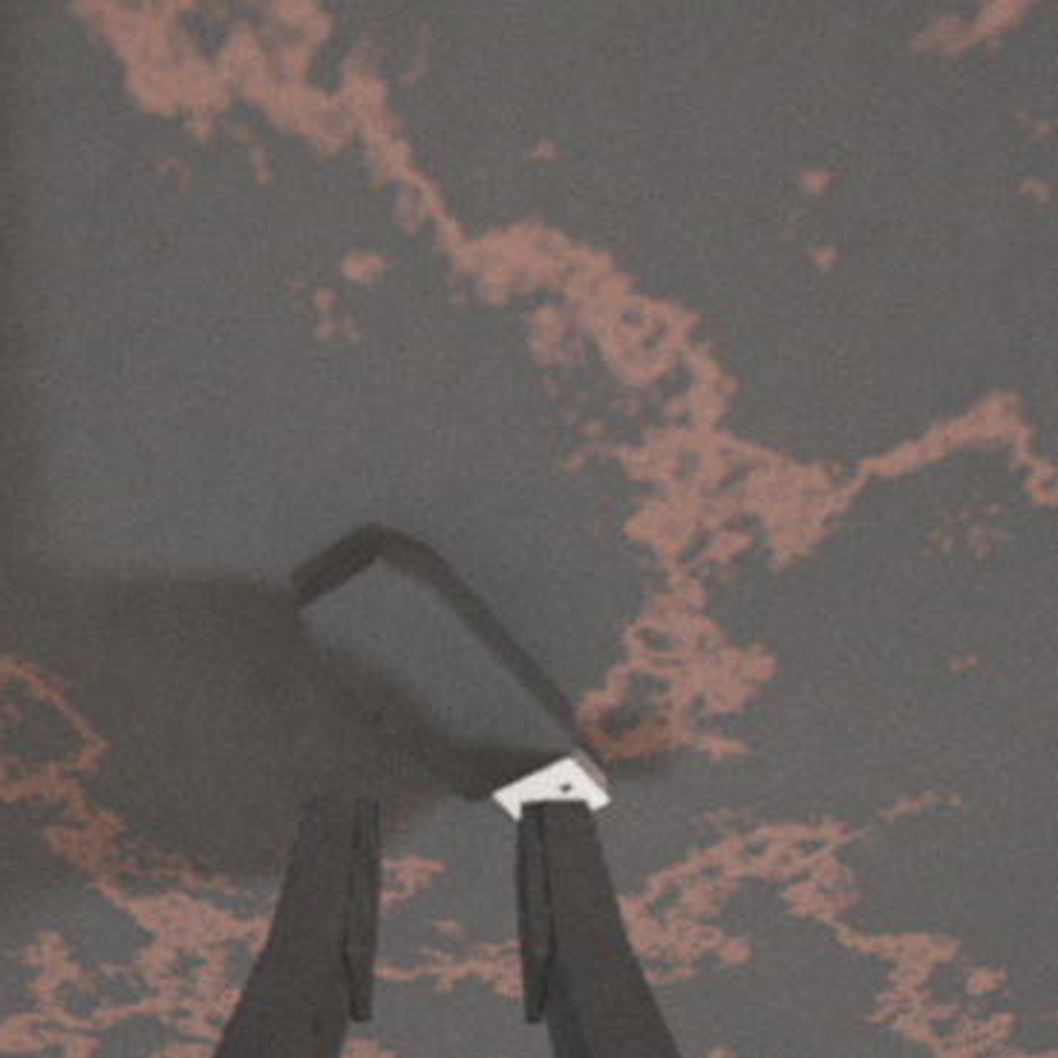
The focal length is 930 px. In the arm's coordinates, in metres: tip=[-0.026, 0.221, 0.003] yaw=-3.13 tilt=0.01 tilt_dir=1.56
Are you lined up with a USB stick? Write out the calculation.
USB stick: at (445, 676)
Where the gripper would land: (449, 784)
Offset right in the picture ≈ 0.000 m
Offset up in the picture ≈ 0.019 m
Picture right, in the arm's axes = (cos(yaw), sin(yaw)) = (cos(-3.13), sin(-3.13)) = (-1.000, -0.012)
Picture up, in the arm's axes = (-sin(yaw), cos(yaw)) = (0.012, -1.000)
Move = offset right × picture right + offset up × picture up = 0.000 × (-1.000, -0.012) + 0.019 × (0.012, -1.000) = (0.000, -0.019) m
Goal = tip + move = (-0.026, 0.221) + (0.000, -0.019) = (-0.026, 0.202) m
Length of the move = √(0.000² + (-0.019)²) = 0.019 m
Lined up (within 0.02 m)? 0.019 < 0.02, so yes
